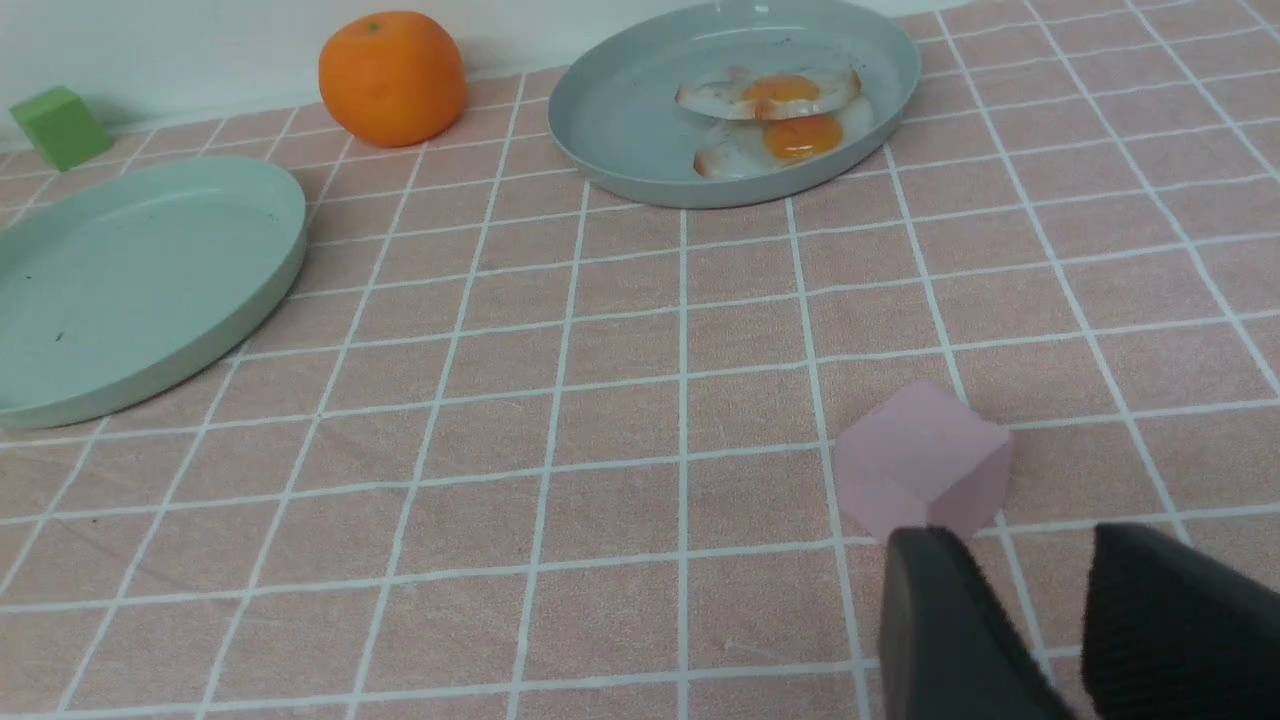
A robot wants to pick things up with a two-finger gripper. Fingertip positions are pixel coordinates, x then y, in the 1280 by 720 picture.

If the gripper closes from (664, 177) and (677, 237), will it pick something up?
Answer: Yes

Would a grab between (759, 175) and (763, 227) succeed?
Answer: Yes

